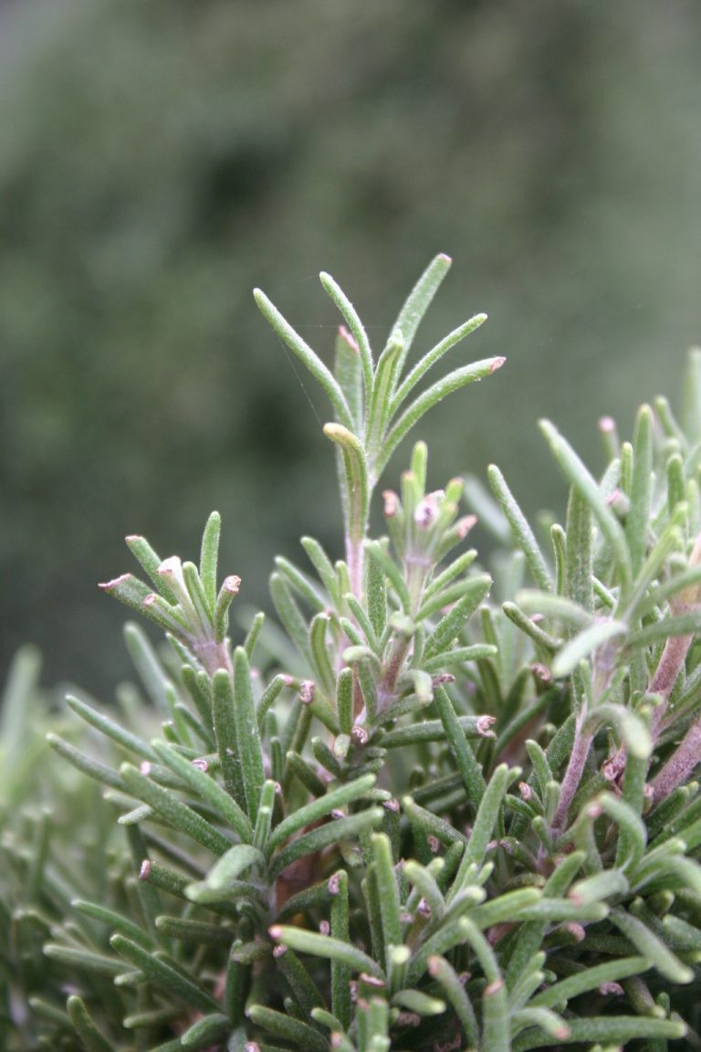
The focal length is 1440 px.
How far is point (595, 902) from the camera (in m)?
0.176
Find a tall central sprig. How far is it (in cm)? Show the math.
Position in the image: (376, 394)
Endpoints: (351, 589), (436, 257)
Span in pixels = √((436 − 351)² + (589 − 257)²) = 343 px
Real span ≈ 4.9 cm
Distance = focal length × real span ÷ span in pixels = 1440 × 4.9 ÷ 343 = 20.6 cm
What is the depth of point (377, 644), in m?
0.197
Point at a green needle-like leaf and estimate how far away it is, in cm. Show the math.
Position in the image: (591, 498)
Endpoints: (545, 420), (631, 578)
Span in pixels = √((631 − 545)² + (578 − 420)²) = 180 px
Real span ≈ 2.2 cm
Distance = focal length × real span ÷ span in pixels = 1440 × 2.2 ÷ 180 = 17.6 cm
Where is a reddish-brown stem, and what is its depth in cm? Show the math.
Position in the image: (573, 771)
Endpoints: (556, 833), (585, 707)
Span in pixels = √((585 − 556)² + (833 − 707)²) = 129 px
Real span ≈ 1.7 cm
Distance = focal length × real span ÷ span in pixels = 1440 × 1.7 ÷ 129 = 19.0 cm
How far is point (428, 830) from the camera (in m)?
0.193
